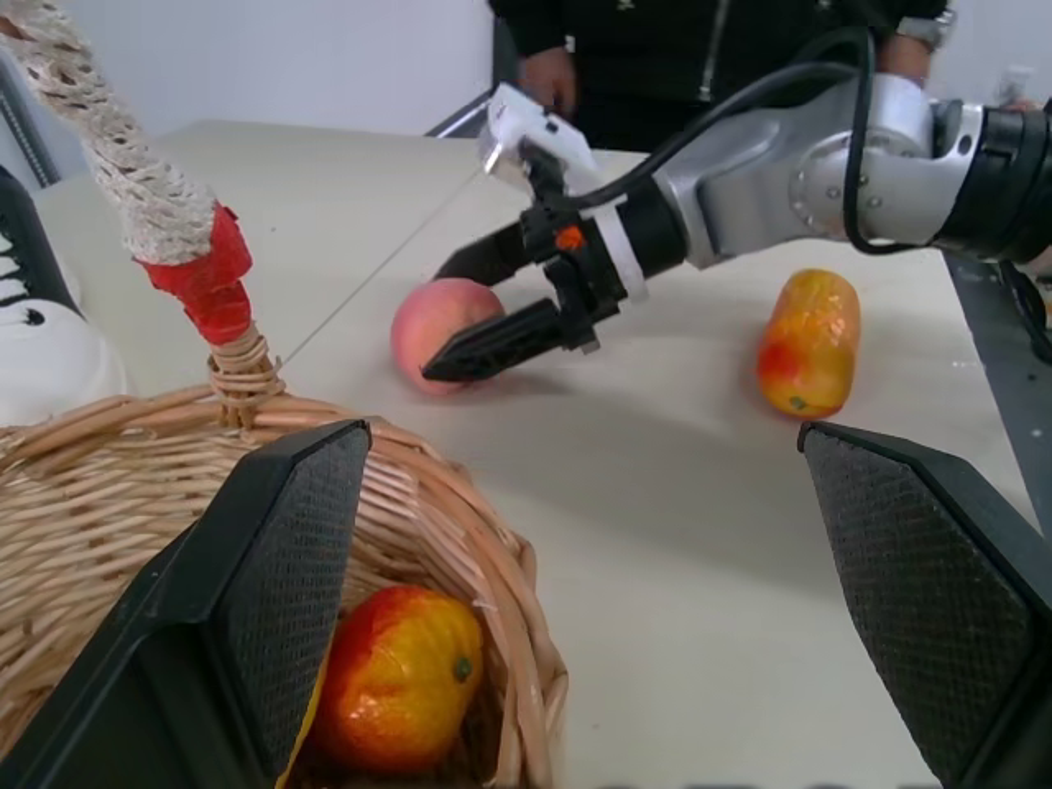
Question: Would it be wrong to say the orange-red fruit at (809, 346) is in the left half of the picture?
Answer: Yes

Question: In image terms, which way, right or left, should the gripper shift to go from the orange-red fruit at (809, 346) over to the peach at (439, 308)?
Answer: Left

